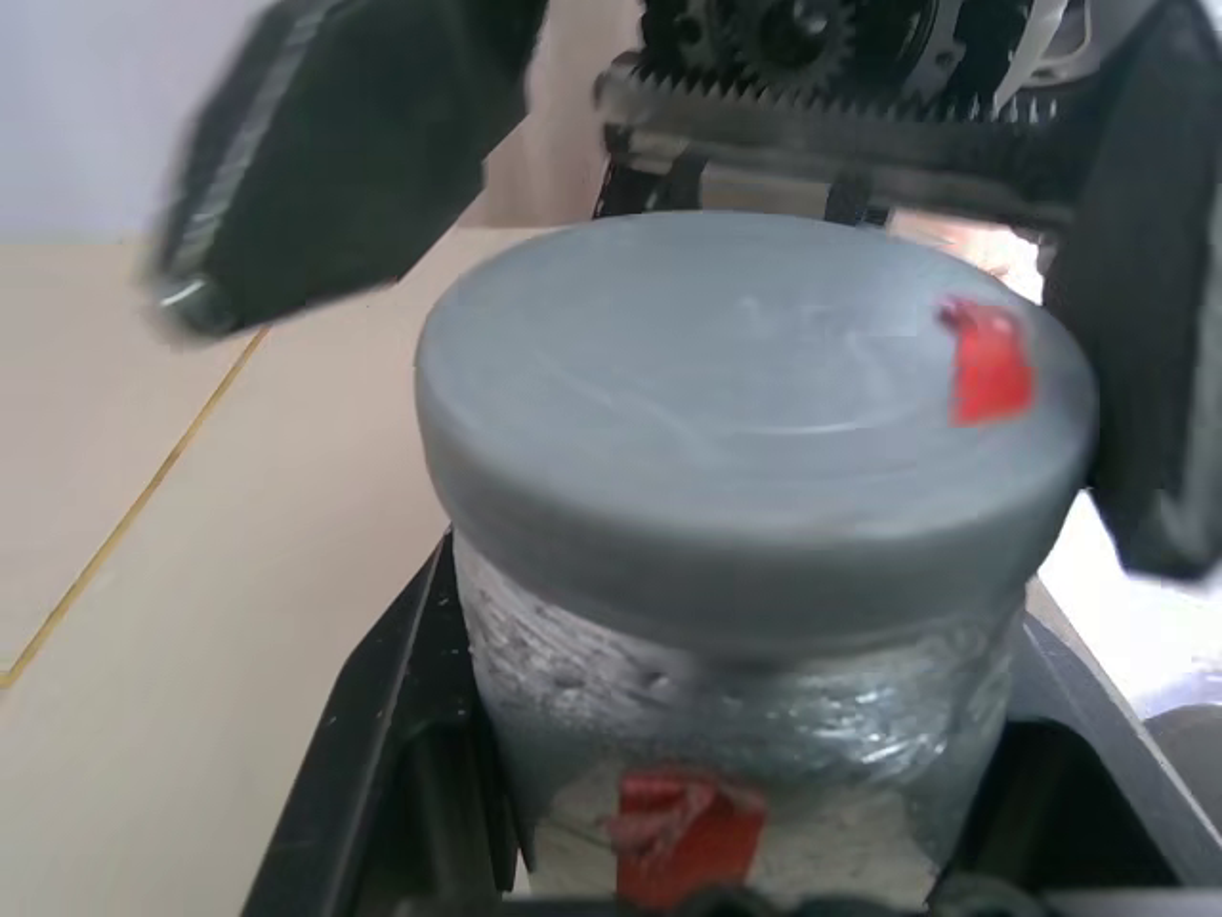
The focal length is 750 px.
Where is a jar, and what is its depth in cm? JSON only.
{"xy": [749, 549], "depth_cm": 5.0}
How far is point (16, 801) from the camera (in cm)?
22.5
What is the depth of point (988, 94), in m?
0.08
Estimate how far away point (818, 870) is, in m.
0.06
